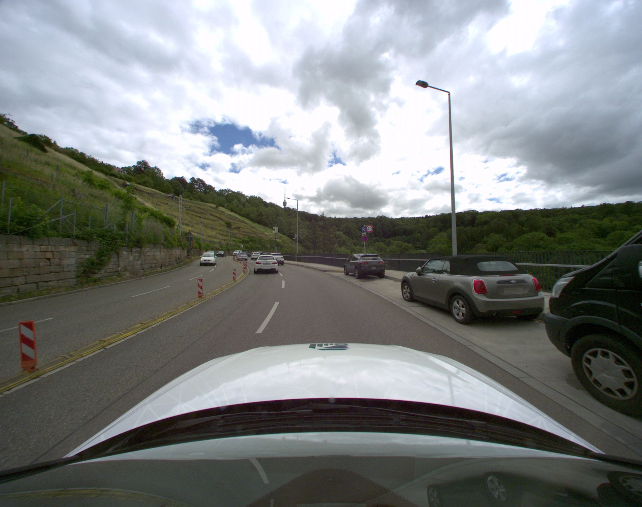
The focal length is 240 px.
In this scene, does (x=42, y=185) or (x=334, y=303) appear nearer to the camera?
(x=334, y=303)

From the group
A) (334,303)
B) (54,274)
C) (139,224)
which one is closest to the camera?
(334,303)

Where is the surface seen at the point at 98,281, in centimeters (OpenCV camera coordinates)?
(-1161, 147, 1227)

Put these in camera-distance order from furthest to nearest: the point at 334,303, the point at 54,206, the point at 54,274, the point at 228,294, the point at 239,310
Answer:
the point at 54,206, the point at 54,274, the point at 228,294, the point at 334,303, the point at 239,310

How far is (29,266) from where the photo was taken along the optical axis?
9148 millimetres

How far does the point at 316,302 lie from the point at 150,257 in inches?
645

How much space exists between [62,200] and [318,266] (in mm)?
18929

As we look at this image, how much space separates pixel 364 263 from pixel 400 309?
25.0 feet

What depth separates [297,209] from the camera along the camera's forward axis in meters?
40.1

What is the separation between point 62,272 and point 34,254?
54.4 inches

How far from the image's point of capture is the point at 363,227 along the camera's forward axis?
63.0ft

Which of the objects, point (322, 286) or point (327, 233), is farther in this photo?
point (327, 233)

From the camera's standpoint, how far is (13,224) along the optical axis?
28.9ft

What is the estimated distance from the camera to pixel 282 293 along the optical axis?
921cm

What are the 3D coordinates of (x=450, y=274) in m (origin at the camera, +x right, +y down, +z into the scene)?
(2.89, 0.51, 5.53)

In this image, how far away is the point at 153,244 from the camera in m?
18.4

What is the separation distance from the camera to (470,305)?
15.9ft

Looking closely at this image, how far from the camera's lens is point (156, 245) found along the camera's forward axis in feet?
62.0

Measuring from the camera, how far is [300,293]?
9059 mm

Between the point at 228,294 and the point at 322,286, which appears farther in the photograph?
the point at 322,286

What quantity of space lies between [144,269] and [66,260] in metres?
6.34

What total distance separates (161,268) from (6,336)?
1624 centimetres

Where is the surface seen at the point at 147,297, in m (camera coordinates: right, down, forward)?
(-6.85, 1.74, 9.22)
